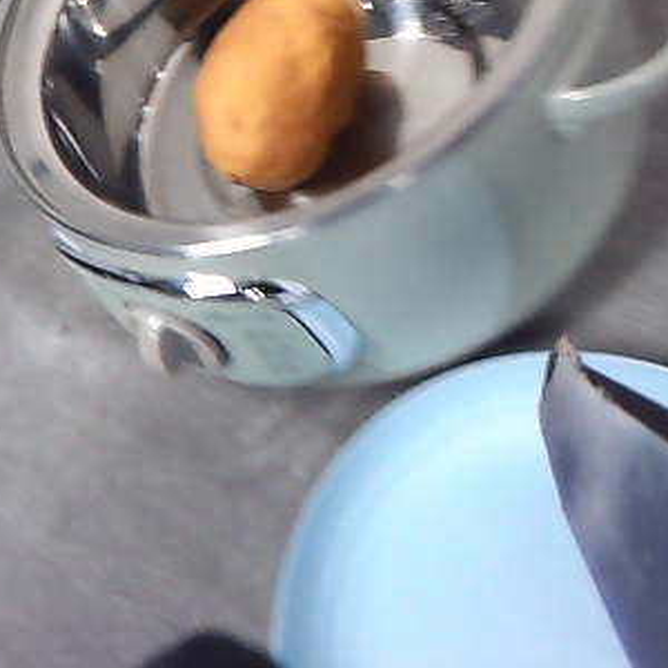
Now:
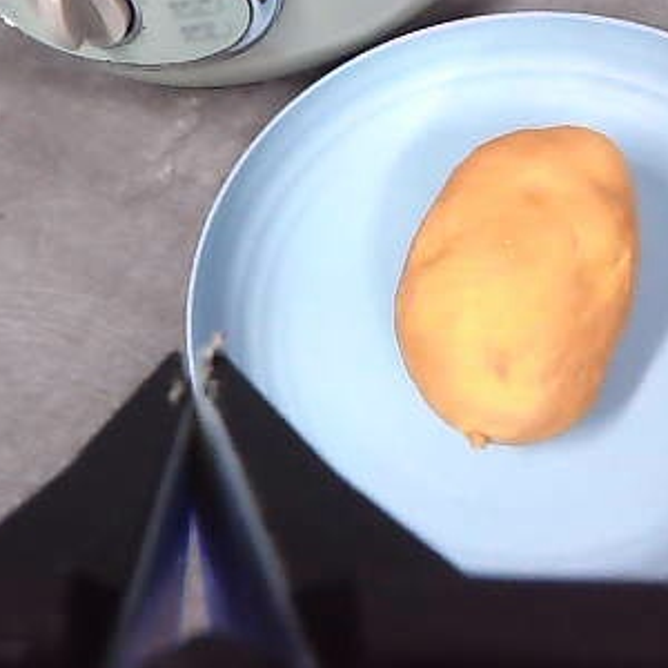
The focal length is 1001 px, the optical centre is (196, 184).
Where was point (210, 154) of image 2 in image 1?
[301, 445]
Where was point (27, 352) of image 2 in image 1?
[131, 631]
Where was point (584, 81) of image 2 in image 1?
hidden
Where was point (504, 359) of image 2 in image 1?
out of view
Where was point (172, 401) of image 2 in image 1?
on the gripper
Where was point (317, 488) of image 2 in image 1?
on the gripper
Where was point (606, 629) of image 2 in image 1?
on the gripper
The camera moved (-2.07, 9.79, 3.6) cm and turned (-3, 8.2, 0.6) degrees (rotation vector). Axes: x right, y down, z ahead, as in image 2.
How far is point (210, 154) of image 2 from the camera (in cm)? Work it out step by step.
In image 1: (301, 445)
Lens distortion: small
Without the rotation = (301, 445) rotated by (3, -8.2, -0.6) degrees = (159, 388)
Disparity in y = 388 - 154 = 234 px
Pixels from centre = 388 - 184 = 204 px
Depth = (focal length * move down - pixels from centre * move ahead) / disparity = (1001 * 9.79 - 204 * 3.6) / 234 = (9799.79 - 734.4) / 234 = 9065.39 / 234 = 38.7 cm
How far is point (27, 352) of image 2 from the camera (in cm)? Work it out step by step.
In image 1: (131, 631)
Lens distortion: small
Without the rotation = (131, 631) rotated by (3, -8.2, -0.6) degrees = (-8, 579)
Disparity in y = 579 - 352 = 227 px
Pixels from centre = 579 - 184 = 395 px
Depth = (focal length * move down - pixels from centre * move ahead) / disparity = (1001 * 9.79 - 395 * 3.6) / 227 = (9799.79 - 1422) / 227 = 8377.79 / 227 = 36.9 cm
